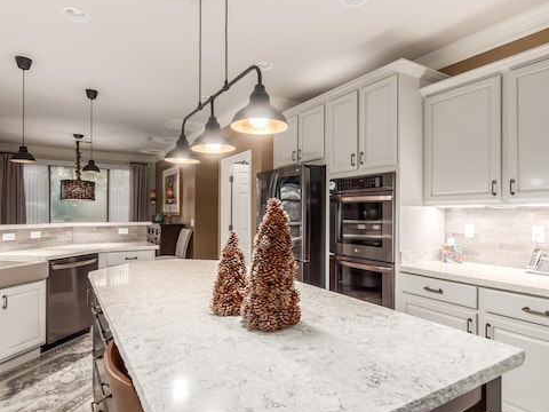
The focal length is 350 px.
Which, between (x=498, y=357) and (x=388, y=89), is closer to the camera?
(x=498, y=357)

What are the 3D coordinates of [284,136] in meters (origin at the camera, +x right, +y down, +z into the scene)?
(0.11, -0.77, 3.85)

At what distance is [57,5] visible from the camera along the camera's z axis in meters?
2.26

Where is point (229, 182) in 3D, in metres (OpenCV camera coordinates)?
(-0.68, -0.35, 5.18)

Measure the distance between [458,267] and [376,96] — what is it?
57.0 inches

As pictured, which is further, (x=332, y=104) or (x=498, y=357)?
(x=332, y=104)

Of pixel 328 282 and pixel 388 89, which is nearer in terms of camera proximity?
pixel 388 89

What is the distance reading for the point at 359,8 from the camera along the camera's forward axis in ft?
7.45

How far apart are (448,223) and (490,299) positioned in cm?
92

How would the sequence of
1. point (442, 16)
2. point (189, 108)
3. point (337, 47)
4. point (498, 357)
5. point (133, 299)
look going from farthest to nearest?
point (189, 108) > point (337, 47) > point (442, 16) > point (133, 299) > point (498, 357)

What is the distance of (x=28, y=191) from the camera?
23.2ft

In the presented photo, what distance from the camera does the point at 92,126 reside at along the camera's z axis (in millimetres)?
5547

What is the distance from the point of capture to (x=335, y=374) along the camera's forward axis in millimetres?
823

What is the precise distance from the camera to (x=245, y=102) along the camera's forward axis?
4.34 metres

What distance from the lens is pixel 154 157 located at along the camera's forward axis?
838cm

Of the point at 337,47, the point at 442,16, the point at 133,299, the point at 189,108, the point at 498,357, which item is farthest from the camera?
the point at 189,108

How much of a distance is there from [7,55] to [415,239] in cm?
380

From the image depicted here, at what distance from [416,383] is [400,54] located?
2.85 m

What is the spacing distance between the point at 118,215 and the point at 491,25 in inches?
307

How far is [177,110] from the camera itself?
184 inches

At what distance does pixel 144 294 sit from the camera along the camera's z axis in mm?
1596

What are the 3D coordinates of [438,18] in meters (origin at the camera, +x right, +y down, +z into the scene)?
(1.15, -1.31, 2.40)

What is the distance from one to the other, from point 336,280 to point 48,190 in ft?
22.6
